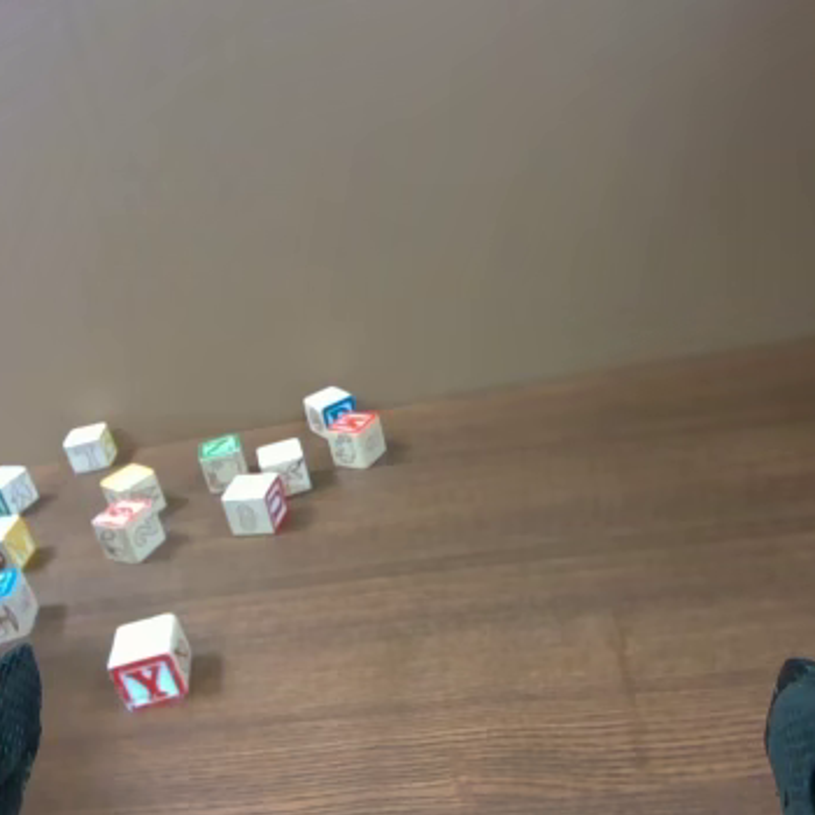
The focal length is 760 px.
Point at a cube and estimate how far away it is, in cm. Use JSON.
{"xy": [150, 648], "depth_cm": 36.6}
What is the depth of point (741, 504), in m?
0.428
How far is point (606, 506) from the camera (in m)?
0.453
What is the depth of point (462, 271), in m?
0.595
